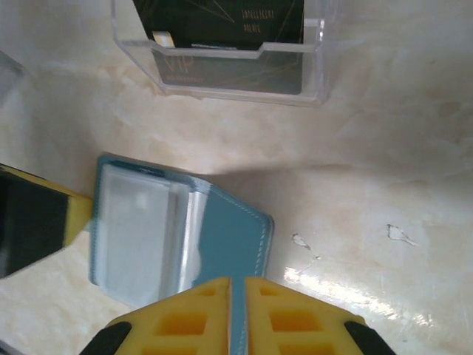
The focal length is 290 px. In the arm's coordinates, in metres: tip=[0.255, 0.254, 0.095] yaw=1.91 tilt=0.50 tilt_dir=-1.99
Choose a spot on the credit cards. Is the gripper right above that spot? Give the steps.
Credit cards: pixel (222, 18)
Going straight down, the gripper lands at: (291, 224)
Error right in the image ≈ -0.023 m
Error up in the image ≈ 0.103 m
Image right, in the arm's axes = (cos(yaw), sin(yaw)) = (cos(1.91), sin(1.91)) = (-0.333, 0.943)
Image up, in the arm's axes = (-sin(yaw), cos(yaw)) = (-0.943, -0.333)
Move = error right * image right + error up * image up = -0.023 * (-0.333, 0.943) + 0.103 * (-0.943, -0.333) = (-0.089, -0.056) m
New position = tip + move = (0.255, 0.254) + (-0.089, -0.056) = (0.166, 0.198) m
Distance to move = sqrt((-0.089)^2 + (-0.056)^2) = 0.105 m
Lined up (within 0.02 m)? 0.105 >= 0.02, so no
